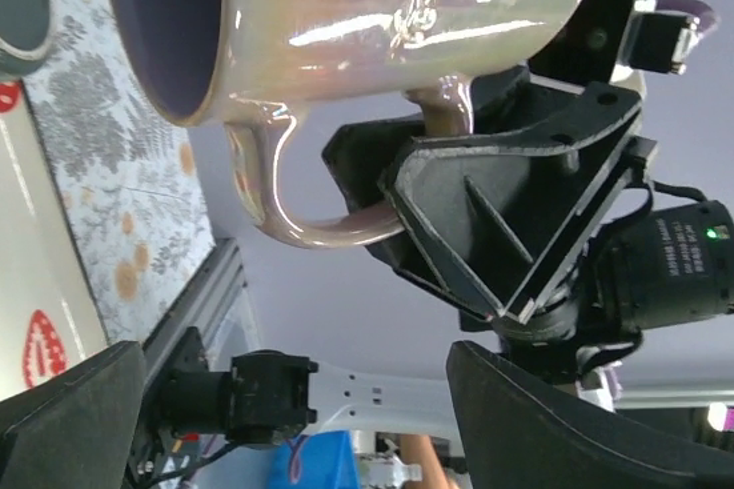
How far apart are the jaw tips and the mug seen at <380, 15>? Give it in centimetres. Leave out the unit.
8.1

